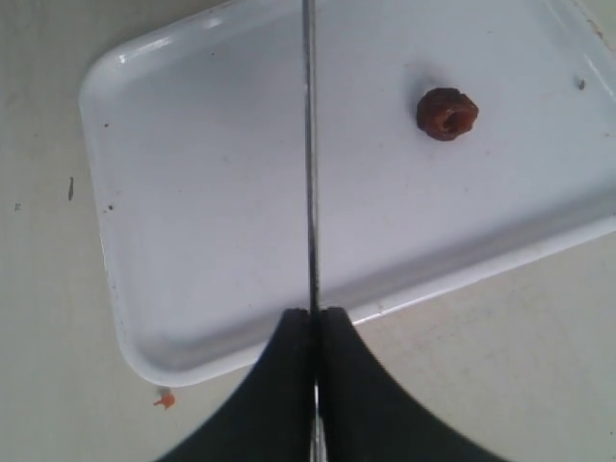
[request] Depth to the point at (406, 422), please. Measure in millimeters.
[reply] approximately 70 mm
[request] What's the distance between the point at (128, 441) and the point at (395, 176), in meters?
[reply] approximately 0.169 m
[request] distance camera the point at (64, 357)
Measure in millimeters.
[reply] approximately 229 mm
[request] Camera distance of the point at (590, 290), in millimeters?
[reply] approximately 198 mm
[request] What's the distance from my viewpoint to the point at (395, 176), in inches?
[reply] approximately 9.0 in
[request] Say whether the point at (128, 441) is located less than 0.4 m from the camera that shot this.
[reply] yes
